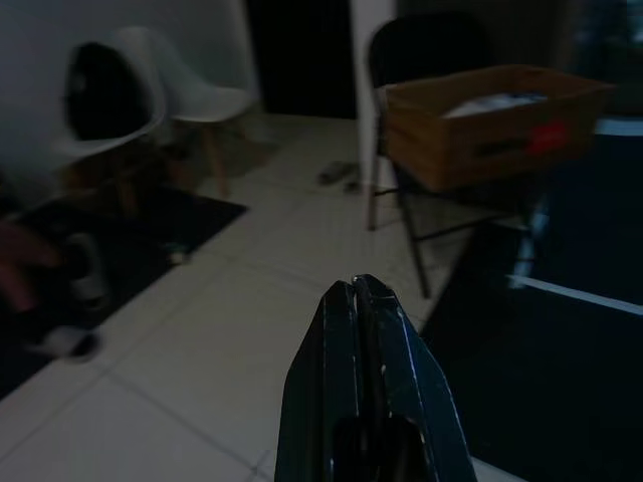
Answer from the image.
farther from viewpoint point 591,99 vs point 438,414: Point 591,99.
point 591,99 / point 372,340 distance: 42.5 in.
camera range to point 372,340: 3.0 in.
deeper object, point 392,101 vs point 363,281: Point 392,101.
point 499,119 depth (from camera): 34.5 in.
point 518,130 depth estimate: 35.6 in.
